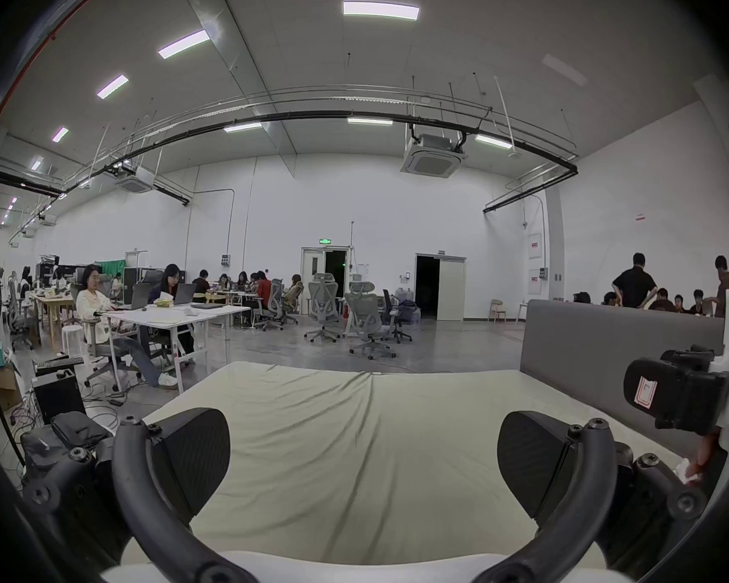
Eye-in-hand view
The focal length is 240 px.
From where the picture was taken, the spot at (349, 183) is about 7.14 m away.
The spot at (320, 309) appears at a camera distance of 4.08 m.
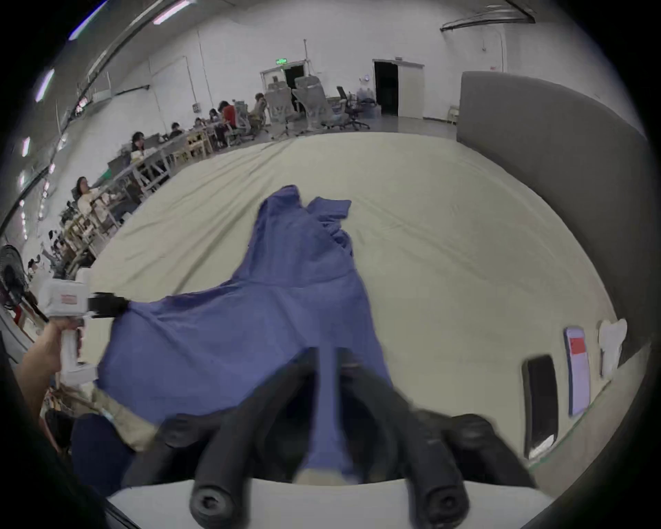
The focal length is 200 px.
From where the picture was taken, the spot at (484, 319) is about 0.22 m away.
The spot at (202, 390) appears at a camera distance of 0.18 m.
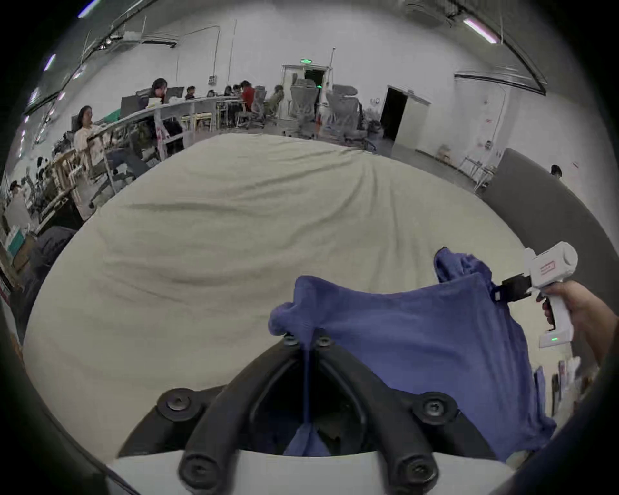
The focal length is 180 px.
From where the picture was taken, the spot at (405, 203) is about 0.52 m away.
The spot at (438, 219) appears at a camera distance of 0.49 m.
